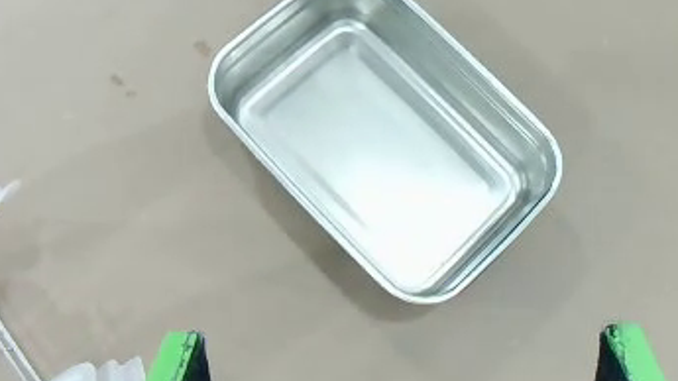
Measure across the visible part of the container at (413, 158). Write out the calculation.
Actual size ≈ 12.8 cm
Edge pixels: (305, 206), (463, 49)
Apparent size = sqrt((463 - 305)^2 + (206 - 49)^2) = 223 px
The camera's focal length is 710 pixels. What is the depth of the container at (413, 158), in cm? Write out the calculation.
Distance from the camera = focal length * actual size / apparent size = 710 * 12.8 / 223 = 40.8 cm
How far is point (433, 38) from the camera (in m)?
0.41
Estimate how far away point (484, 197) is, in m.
0.43
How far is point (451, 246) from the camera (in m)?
0.42
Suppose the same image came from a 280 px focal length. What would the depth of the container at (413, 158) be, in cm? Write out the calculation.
Distance from the camera = focal length * actual size / apparent size = 280 * 12.8 / 223 = 16.1 cm
